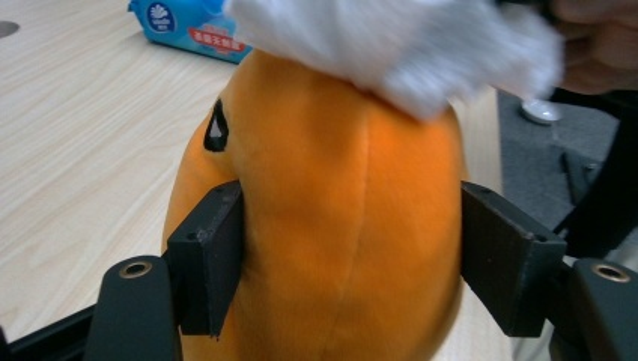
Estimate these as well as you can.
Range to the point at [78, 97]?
approx. 275 mm
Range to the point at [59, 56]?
approx. 316 mm
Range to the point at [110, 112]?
approx. 265 mm
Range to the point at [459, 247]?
approx. 87 mm
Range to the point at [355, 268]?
approx. 72 mm
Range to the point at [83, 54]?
approx. 322 mm
